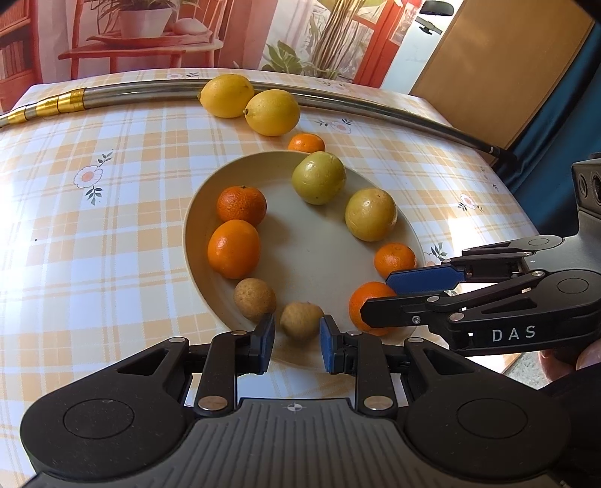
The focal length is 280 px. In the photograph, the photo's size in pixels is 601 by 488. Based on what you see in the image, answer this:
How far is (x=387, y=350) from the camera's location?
9.4cm

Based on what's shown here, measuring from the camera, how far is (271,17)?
20.79 inches

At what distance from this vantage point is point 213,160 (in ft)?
0.855

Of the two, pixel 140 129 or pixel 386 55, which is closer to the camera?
pixel 140 129

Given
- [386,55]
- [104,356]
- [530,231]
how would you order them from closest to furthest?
[104,356], [530,231], [386,55]

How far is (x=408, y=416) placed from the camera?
53mm

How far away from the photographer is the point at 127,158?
9.11 inches

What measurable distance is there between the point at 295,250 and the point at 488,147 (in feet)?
2.011

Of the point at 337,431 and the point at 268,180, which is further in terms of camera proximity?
the point at 268,180

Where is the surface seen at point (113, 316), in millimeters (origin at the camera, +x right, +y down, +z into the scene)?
(-123, 42, 158)

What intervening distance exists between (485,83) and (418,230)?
0.580 m

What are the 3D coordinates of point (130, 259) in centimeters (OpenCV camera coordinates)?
(-12.2, 0.4, 18.3)

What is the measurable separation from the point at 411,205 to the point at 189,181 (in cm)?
24.8

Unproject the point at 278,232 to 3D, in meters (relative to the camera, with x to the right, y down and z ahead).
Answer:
(-0.013, -0.018, 0.228)

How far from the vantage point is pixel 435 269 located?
181mm

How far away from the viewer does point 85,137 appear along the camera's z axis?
229 mm

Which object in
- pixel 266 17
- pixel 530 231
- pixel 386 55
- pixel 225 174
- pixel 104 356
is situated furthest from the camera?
pixel 386 55

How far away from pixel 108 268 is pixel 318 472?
197mm

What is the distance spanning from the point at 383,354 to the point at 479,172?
540mm

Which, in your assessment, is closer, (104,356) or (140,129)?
(104,356)

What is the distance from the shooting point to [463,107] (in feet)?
1.896

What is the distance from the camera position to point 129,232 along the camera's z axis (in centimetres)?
19.4

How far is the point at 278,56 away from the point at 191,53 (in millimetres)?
242
